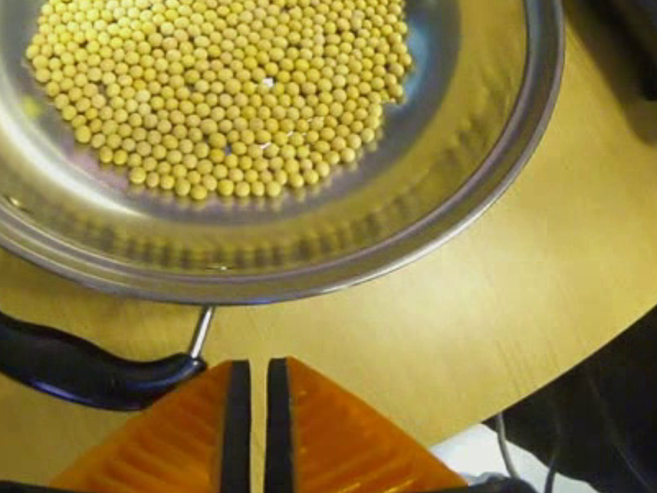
the point at column 449, row 132 z-depth:
19.8 cm
distance from camera to the point at column 283, row 229:
19.1 cm
Euclidean distance the point at column 421, row 385 to the point at column 464, row 89:
14.1 cm
the point at column 464, row 89 behind the point at column 89, row 257 (depth):
6.0 cm
the point at column 345, row 452 depth:
10.4 cm
